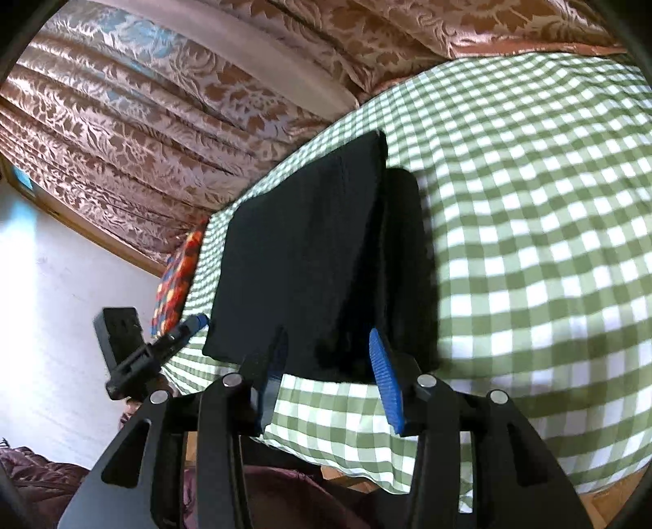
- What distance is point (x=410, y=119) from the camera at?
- Its depth is about 0.289 m.
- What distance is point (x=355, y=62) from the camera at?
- Its depth is about 0.335 m.
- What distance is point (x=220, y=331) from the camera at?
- Its depth is about 0.299 m.
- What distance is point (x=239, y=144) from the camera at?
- Its depth is about 0.505 m.
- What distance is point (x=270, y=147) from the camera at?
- Its depth is about 0.523 m.
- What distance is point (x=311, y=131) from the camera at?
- Its depth is about 0.503 m.
